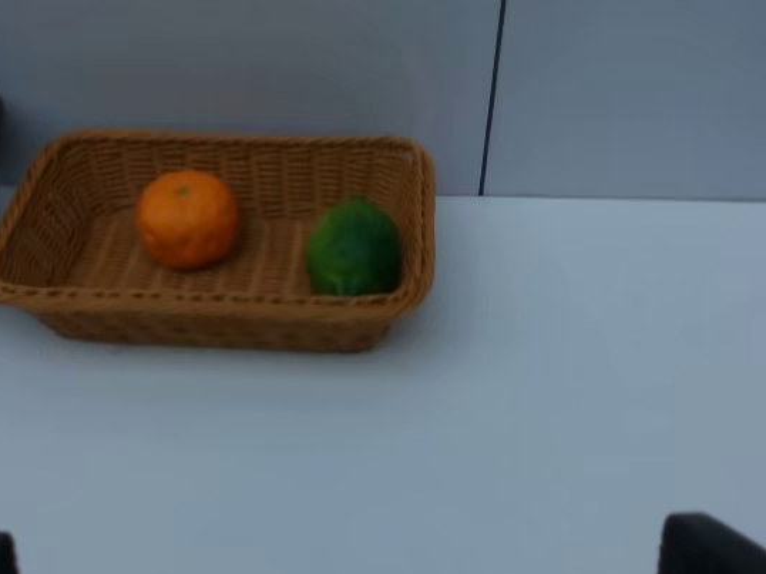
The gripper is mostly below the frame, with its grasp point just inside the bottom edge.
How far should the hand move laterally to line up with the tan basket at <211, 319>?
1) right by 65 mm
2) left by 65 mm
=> 2)
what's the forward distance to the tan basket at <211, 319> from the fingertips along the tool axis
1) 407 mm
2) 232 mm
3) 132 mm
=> 1)
